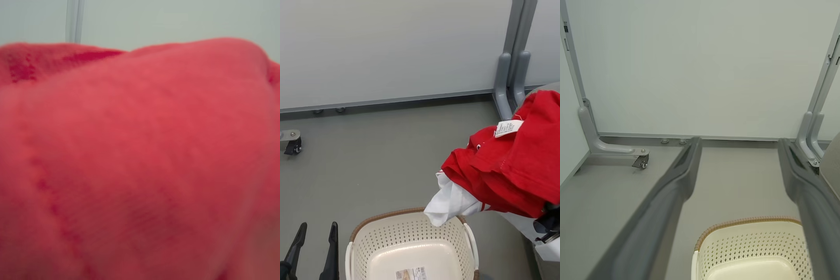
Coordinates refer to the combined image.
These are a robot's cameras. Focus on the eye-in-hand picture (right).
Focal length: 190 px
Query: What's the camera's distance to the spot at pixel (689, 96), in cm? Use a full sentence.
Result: The range from the camera to the spot at pixel (689, 96) is 81.0 centimeters.
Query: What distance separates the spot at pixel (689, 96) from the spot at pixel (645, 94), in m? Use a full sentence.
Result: The distance separating the spot at pixel (689, 96) and the spot at pixel (645, 94) is roughly 0.174 meters.
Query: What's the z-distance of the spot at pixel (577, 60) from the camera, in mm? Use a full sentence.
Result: Seen from the camera, the spot at pixel (577, 60) lies at a depth of 741 millimeters.
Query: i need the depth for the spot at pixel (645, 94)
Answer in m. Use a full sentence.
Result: The spot at pixel (645, 94) sits 0.810 meters from the camera.
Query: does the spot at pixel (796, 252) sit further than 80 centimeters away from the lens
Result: no
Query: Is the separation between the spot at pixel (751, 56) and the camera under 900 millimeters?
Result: yes
